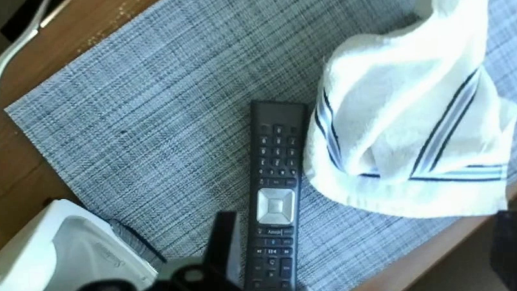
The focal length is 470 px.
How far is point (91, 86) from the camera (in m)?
0.424
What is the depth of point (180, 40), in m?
0.423
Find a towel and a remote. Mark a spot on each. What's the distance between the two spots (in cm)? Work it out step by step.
Towel: pixel (418, 125), depth ≈ 41.0 cm
Remote: pixel (274, 197), depth ≈ 43.4 cm
Offset across the image ≈ 14.0 cm
Depth offset = 43.4 − 41.0 = 2.4 cm
Total distance = √(offset across the image² + depth offset²) = √(14.0² + 2.4²) = 14.2 cm
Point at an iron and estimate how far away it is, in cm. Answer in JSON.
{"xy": [35, 284], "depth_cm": 35.3}
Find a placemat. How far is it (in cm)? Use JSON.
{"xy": [173, 93], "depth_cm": 43.2}
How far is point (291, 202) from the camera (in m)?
0.434
